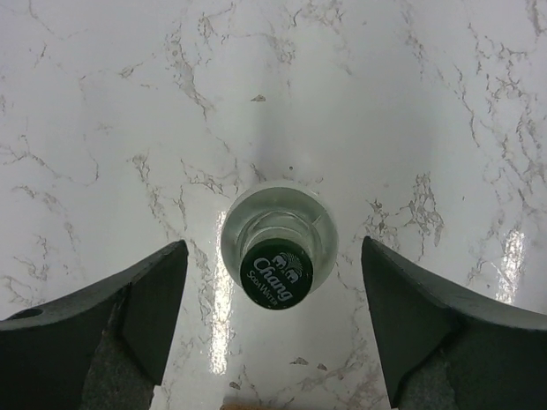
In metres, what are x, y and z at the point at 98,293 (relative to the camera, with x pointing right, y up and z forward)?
(-0.045, -0.023, 0.089)

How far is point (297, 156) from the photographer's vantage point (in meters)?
0.286

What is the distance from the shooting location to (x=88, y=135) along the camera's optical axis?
0.289m

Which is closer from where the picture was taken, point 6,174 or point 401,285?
point 401,285

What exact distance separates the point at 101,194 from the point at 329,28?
233mm

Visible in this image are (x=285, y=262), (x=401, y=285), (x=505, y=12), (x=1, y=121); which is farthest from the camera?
(x=1, y=121)

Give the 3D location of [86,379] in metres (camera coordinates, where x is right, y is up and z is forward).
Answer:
(-0.039, -0.036, 0.071)

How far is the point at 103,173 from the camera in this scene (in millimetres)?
292

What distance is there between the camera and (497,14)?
0.270 m

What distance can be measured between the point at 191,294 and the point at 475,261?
0.245 metres

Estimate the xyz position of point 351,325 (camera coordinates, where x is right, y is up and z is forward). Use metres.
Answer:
(0.068, -0.105, 0.298)

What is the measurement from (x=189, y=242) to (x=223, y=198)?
4.8 cm

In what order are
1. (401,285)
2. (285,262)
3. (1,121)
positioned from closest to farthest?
(401,285) → (285,262) → (1,121)

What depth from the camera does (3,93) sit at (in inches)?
11.33

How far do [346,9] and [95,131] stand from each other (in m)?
0.228

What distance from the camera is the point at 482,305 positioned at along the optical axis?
7.9cm

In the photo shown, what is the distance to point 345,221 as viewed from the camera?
29.0 centimetres

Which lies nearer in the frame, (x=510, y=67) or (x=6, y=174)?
(x=510, y=67)

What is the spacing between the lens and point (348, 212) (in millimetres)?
289

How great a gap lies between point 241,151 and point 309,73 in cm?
8.4

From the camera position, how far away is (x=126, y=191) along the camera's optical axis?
293 mm

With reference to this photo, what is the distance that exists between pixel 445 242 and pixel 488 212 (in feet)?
0.142

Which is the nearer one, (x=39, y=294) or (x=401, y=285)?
(x=401, y=285)
